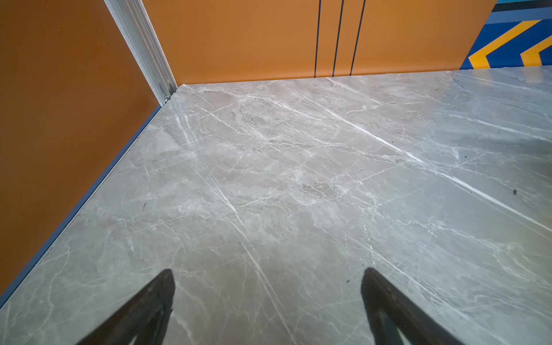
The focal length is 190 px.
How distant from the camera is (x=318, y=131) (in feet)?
0.914

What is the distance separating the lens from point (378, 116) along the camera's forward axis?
11.41 inches

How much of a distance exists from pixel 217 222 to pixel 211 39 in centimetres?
36.7

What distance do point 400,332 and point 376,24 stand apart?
43.0 centimetres

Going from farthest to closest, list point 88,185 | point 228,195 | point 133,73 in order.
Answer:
point 133,73
point 88,185
point 228,195

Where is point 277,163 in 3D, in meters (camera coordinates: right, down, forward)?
(0.006, -0.008, 0.245)

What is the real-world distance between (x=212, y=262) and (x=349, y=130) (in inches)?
9.12

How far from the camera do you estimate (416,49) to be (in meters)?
0.364

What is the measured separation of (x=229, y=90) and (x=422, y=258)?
0.377 meters

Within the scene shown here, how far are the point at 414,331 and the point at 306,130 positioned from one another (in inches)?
9.48

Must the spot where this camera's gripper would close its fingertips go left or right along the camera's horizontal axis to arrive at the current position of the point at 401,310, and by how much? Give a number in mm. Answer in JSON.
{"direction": "right", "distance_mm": 47}

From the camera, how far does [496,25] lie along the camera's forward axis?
0.326 m

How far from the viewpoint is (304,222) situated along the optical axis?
0.190 meters

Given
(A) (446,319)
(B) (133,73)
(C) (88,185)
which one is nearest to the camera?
(A) (446,319)

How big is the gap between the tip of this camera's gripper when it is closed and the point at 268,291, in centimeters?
7.2

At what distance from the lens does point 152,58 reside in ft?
1.348

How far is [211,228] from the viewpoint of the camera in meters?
0.195

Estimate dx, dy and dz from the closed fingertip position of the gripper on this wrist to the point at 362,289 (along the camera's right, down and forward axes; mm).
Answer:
(46, 6, 3)

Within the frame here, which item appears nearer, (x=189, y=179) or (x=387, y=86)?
(x=189, y=179)

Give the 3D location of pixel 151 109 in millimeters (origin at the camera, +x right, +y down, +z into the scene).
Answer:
(-264, -125, 423)

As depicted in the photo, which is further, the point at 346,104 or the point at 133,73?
the point at 133,73

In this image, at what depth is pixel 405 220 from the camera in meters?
0.183

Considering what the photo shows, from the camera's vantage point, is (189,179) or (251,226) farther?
(189,179)

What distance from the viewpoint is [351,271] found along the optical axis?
0.522ft

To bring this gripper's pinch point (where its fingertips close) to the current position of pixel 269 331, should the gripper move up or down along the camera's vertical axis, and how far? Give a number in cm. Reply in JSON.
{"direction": "down", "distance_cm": 5.8}

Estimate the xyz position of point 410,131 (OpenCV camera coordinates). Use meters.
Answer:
(0.187, -0.049, 0.261)

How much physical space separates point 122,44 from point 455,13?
1.933 feet
